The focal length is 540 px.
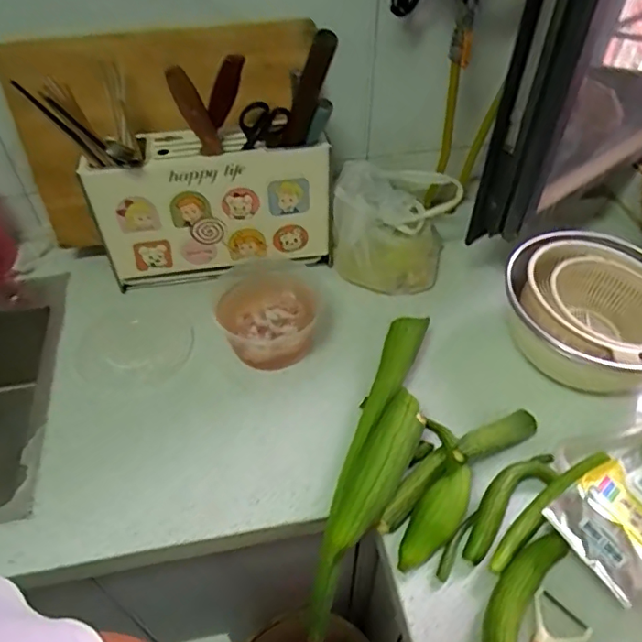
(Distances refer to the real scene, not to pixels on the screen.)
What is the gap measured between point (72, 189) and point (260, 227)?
29.5 cm

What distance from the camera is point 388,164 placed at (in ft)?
3.35

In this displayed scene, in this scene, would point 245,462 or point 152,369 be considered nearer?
point 245,462

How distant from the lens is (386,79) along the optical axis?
897 millimetres

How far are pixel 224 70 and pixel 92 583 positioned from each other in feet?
2.23

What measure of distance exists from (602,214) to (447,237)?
288 mm

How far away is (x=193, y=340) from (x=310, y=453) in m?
0.26

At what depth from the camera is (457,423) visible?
738mm

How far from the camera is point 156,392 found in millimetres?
786

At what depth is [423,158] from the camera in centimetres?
102.2

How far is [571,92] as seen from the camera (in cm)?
62.9

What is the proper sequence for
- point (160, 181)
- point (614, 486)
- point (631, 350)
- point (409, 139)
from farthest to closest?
point (409, 139) > point (160, 181) > point (631, 350) > point (614, 486)

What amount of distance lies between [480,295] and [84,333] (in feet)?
2.20

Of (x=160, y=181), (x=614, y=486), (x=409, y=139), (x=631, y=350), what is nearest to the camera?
(x=614, y=486)

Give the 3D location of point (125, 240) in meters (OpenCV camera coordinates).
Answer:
(-0.301, -0.124, 0.825)

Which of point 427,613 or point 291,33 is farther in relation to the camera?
point 291,33

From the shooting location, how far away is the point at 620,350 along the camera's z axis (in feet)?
2.20

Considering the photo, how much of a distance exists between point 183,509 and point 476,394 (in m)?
0.43

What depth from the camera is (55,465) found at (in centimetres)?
71.2

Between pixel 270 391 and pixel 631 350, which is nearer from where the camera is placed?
pixel 631 350

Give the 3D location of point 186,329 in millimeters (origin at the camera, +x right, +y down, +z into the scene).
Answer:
(-208, 13, 828)

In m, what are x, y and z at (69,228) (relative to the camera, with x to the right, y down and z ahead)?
(-0.429, -0.158, 0.914)

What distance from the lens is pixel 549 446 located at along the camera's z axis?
704mm
